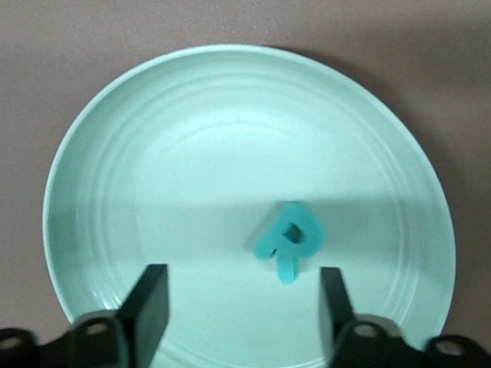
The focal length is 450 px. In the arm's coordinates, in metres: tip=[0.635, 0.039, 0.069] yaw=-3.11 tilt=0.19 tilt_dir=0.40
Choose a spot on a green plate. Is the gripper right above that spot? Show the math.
Green plate: at (178, 166)
Where the gripper would land: (273, 235)
Error right in the image ≈ -0.050 m
Error up in the image ≈ 0.034 m
Image right, in the arm's axes = (cos(yaw), sin(yaw)) = (cos(-3.11), sin(-3.11)) = (-1.000, -0.032)
Image up, in the arm's axes = (-sin(yaw), cos(yaw)) = (0.032, -1.000)
Move = error right · image right + error up · image up = -0.050 · (-1.000, -0.032) + 0.034 · (0.032, -1.000) = (0.051, -0.032) m
Goal = tip + move = (0.635, 0.039) + (0.051, -0.032) = (0.686, 0.007) m
Distance to move = √(0.051² + (-0.032)²) = 0.060 m
Lined up (within 0.02 m)? 0.060 ≥ 0.02, so no
